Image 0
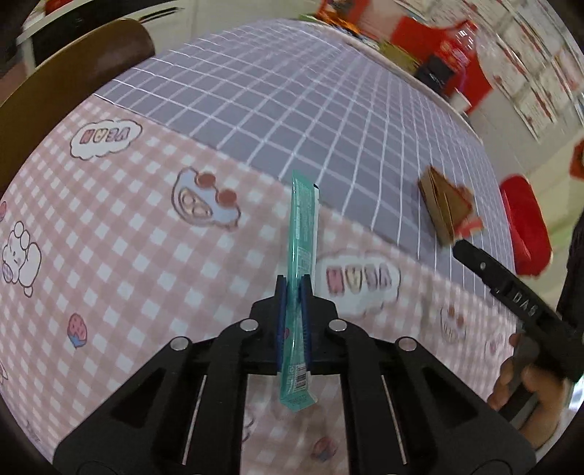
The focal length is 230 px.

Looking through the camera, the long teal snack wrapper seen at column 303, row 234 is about 15.3 cm away.
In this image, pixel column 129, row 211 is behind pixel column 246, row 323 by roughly 7.0 cm.
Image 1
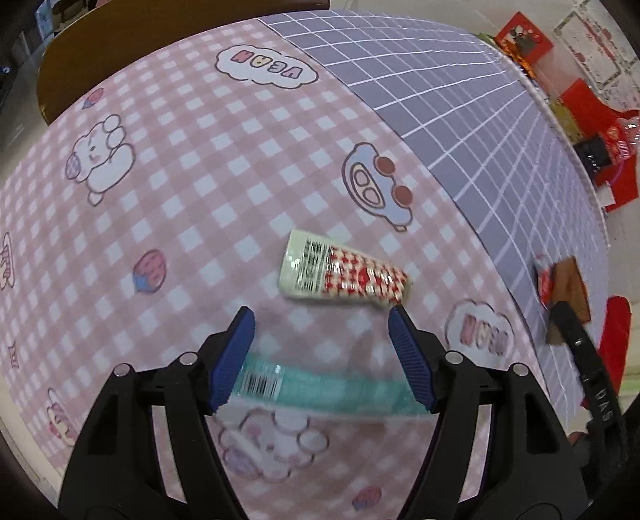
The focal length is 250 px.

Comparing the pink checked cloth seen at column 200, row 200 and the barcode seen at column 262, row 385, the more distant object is the pink checked cloth.
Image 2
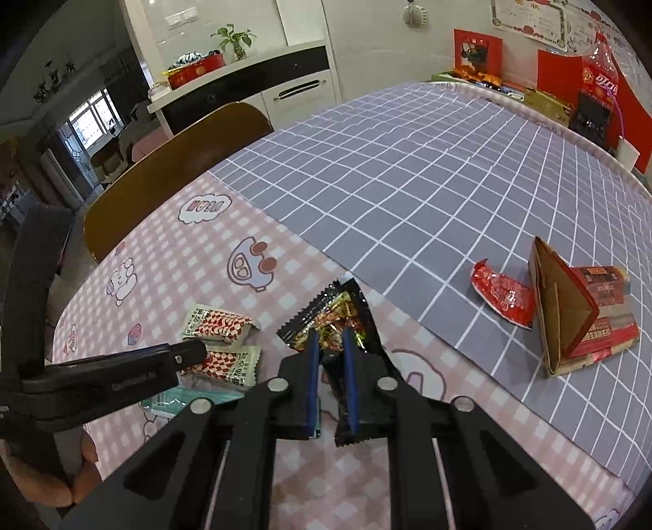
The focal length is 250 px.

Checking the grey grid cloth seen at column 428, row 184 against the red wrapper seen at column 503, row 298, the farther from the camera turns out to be the grey grid cloth.
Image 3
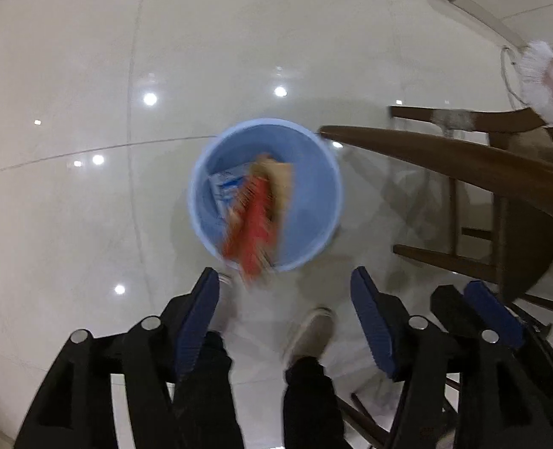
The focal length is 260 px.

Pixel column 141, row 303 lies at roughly 64.6 cm from the camera.
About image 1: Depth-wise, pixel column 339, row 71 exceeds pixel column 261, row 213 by 5.0 cm.
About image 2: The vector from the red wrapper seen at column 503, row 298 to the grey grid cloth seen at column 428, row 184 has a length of 15.5 cm.
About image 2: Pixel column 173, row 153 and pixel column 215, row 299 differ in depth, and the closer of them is pixel column 215, row 299.
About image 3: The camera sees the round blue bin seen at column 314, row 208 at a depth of 49.3 cm.
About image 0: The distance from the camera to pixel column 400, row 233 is 22.8 cm.
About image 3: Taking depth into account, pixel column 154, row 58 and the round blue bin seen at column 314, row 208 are 53.7 cm apart.
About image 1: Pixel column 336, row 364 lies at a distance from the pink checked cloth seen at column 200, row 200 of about 12.4 cm.
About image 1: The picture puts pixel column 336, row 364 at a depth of 12.9 cm.
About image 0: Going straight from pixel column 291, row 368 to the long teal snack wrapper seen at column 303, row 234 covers 8.8 cm.
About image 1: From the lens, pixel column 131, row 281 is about 11.1 cm away.
